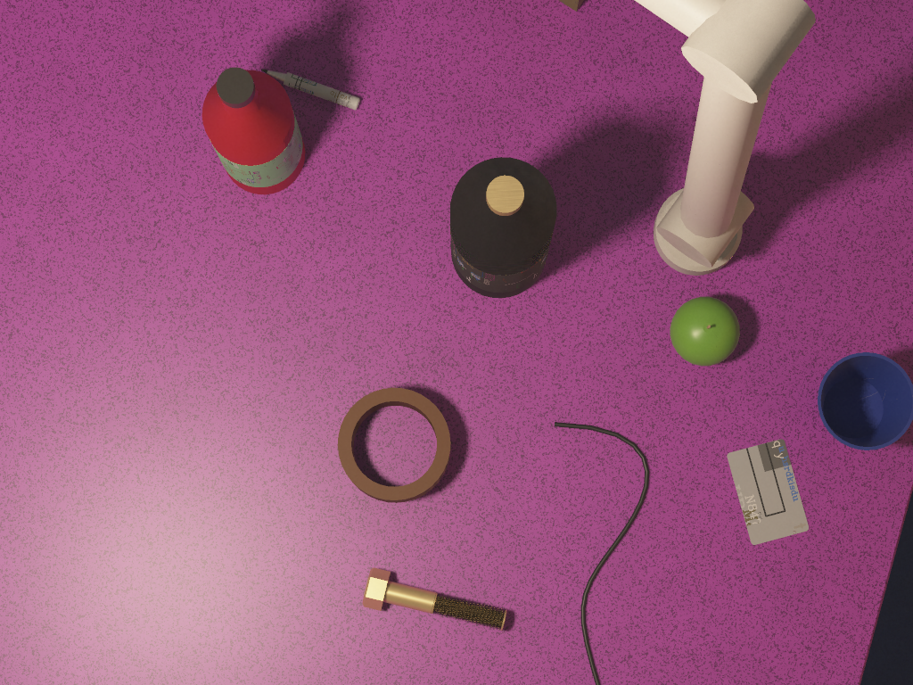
* **point-to-point distance the marker located at column 316, row 89–the cup located at column 866, row 400 (m):** 0.57
* **distance between the surface at column 729, row 226 and the card located at column 768, row 491 (m):** 0.25
* **the card located at column 768, row 491 z distance from camera (m):** 2.30
* **depth to the cup located at column 866, row 400 (m):** 2.31
